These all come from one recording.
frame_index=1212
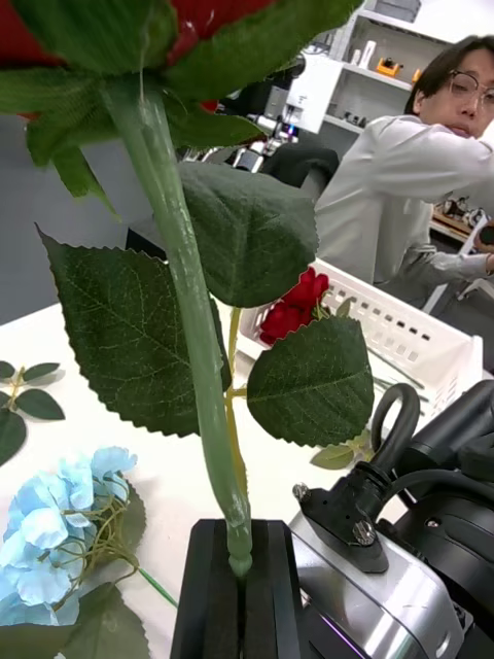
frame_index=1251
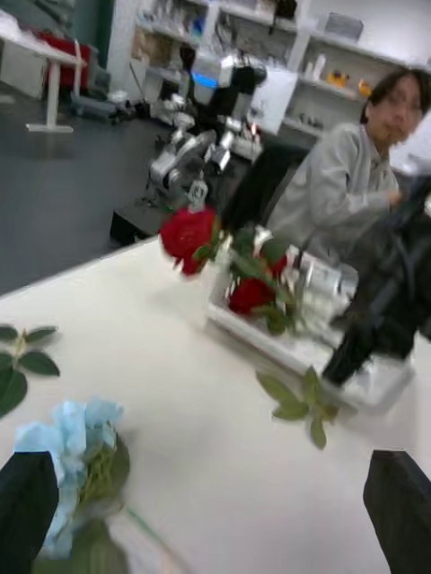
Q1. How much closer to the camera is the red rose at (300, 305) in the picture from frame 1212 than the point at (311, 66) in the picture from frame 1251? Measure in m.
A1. 4.376 m

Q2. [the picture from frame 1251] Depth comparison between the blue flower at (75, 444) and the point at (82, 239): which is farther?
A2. the point at (82, 239)

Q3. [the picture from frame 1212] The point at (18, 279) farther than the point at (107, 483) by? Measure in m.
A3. 1.658 m

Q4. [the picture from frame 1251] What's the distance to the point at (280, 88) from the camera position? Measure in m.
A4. 2.613 m

